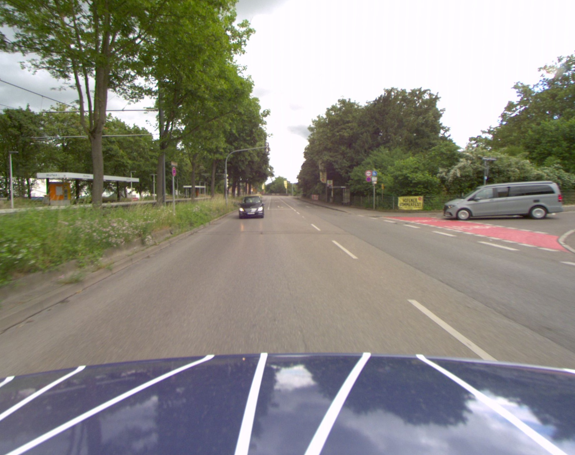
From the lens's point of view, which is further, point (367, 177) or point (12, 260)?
point (367, 177)

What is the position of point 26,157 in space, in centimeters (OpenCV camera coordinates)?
(-2319, -615, 2480)

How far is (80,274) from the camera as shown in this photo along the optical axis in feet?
19.1

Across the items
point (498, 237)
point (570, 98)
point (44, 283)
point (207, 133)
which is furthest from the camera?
point (570, 98)

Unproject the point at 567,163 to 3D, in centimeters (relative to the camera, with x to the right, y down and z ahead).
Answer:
(1964, -459, 2276)

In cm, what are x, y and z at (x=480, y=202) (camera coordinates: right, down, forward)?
(1035, -144, 1722)

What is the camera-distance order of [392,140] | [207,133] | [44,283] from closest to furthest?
[44,283] → [207,133] → [392,140]

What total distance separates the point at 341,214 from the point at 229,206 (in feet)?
34.5

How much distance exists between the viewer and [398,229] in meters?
15.9

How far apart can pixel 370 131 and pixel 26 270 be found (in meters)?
34.7

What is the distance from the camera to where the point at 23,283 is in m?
4.64

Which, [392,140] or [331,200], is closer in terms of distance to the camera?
[392,140]

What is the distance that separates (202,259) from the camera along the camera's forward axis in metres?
8.38

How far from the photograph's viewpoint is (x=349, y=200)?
131ft

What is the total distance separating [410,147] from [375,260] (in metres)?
32.3

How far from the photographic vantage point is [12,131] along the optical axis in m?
22.5

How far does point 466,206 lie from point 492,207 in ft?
3.71

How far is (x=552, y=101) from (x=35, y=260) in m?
64.7

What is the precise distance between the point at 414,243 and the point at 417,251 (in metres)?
1.75

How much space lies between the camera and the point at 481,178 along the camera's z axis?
865 inches

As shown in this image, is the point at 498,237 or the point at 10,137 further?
the point at 10,137

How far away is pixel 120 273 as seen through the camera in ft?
21.6

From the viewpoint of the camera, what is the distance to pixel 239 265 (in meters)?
7.56
